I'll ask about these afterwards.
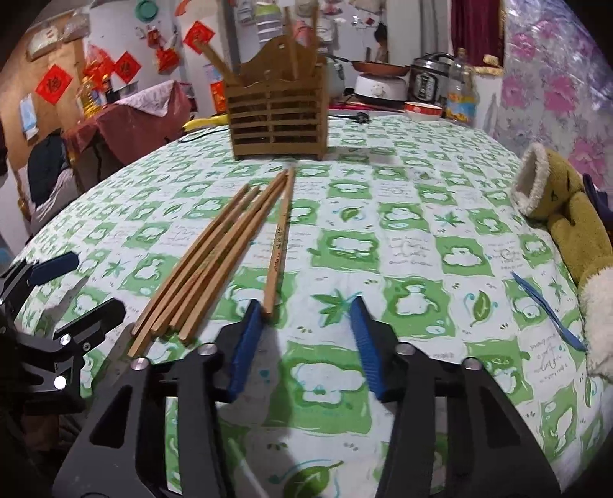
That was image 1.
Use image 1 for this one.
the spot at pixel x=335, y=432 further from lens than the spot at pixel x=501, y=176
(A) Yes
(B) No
(B)
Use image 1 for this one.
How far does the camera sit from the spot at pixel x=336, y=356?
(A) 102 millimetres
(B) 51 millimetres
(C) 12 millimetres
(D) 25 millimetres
(A)
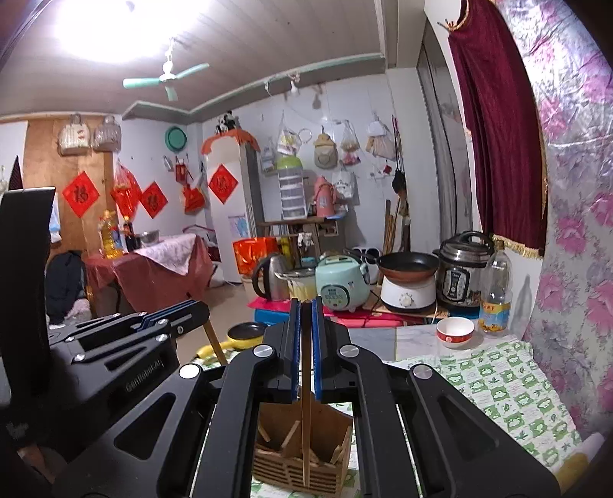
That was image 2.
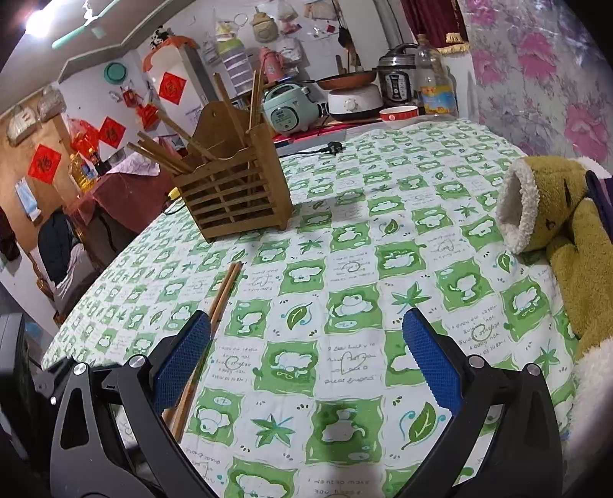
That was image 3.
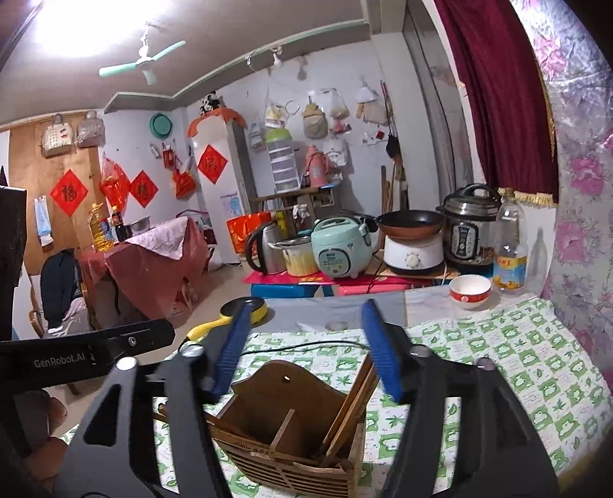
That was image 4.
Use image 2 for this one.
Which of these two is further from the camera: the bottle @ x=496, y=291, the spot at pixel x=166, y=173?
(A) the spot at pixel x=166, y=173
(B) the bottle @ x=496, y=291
(A)
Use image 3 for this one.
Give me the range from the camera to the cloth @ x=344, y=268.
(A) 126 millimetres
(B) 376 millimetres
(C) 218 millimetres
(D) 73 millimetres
(C)
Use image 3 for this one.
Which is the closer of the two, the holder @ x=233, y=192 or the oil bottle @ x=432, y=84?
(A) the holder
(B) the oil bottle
(A)
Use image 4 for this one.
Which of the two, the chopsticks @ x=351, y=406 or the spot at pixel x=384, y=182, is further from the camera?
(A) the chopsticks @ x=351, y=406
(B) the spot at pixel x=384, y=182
(B)
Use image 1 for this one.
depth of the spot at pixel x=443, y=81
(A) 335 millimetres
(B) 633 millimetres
(B)
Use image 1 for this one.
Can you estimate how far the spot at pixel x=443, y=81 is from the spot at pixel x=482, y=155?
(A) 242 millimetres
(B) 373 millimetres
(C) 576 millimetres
(C)
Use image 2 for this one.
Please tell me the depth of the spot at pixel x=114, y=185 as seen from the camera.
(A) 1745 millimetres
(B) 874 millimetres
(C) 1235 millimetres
(A)
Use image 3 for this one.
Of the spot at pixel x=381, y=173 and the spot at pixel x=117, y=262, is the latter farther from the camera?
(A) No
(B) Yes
(B)
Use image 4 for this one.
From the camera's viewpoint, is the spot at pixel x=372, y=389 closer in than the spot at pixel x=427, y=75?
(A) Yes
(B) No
(A)
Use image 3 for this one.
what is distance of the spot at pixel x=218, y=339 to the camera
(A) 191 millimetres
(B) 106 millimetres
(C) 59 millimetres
(A)
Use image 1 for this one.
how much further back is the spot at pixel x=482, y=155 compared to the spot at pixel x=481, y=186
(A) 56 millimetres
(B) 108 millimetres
(B)
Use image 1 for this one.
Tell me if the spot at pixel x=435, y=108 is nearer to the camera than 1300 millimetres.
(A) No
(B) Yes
(B)
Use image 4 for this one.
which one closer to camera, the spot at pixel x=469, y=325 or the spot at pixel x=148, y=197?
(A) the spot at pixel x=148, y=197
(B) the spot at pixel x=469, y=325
(B)
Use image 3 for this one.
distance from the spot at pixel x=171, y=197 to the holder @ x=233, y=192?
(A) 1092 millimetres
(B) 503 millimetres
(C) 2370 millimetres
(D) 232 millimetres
(B)
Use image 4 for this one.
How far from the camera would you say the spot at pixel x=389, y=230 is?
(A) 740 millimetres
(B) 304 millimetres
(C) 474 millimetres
(A)
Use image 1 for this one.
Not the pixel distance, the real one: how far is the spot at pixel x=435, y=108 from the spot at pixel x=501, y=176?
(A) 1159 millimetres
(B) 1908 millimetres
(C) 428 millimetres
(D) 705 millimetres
(C)
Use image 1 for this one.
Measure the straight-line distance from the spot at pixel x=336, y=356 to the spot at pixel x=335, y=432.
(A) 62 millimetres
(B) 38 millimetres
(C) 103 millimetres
(B)
